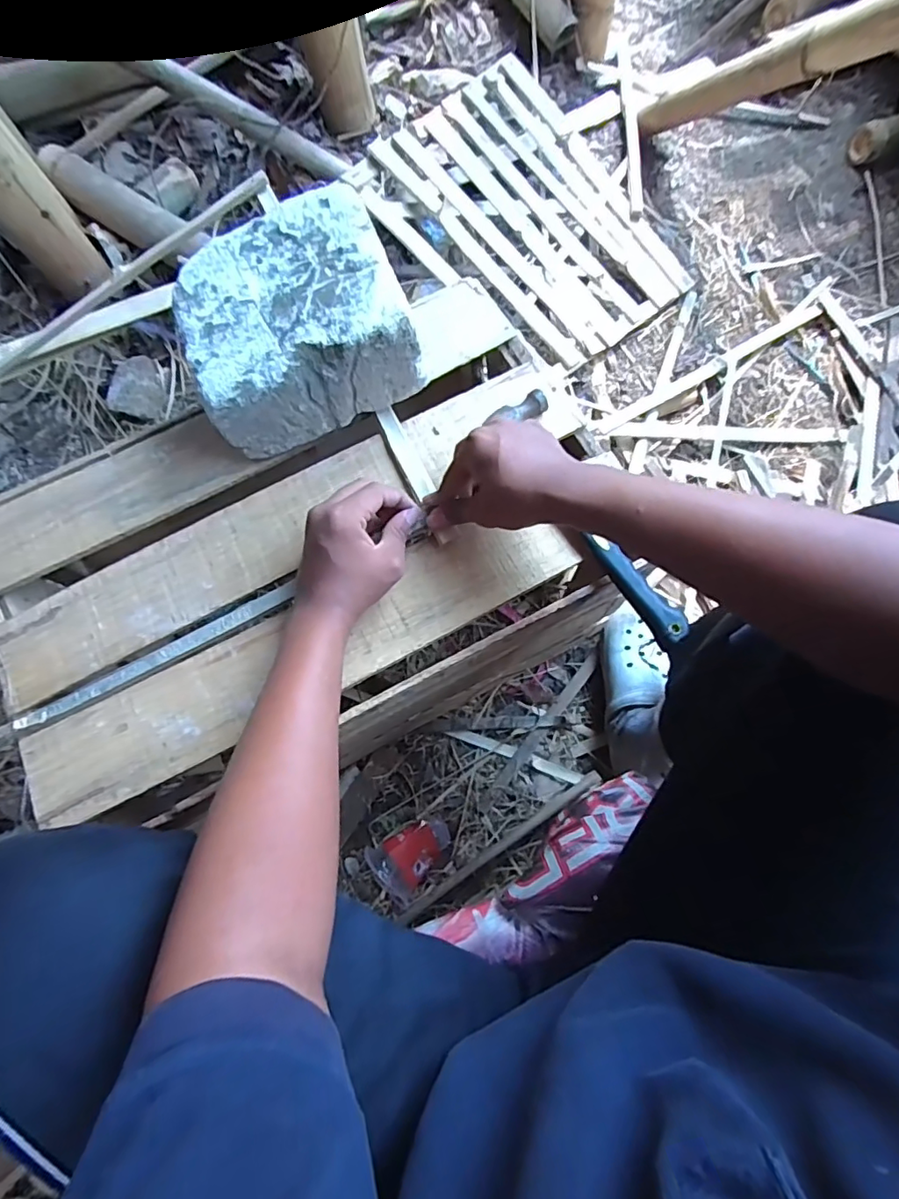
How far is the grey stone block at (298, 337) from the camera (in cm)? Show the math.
Edge pixels: (249, 221), (342, 428)
Physical size ≈ 20.8 cm
Size in pixels = √((342 - 249)² + (428 - 221)²) = 227 px
Focal length ≈ 550 px
Distance from the camera = focal length × physical size / size in pixels = 550 × 20.8 / 227 = 50.4 cm
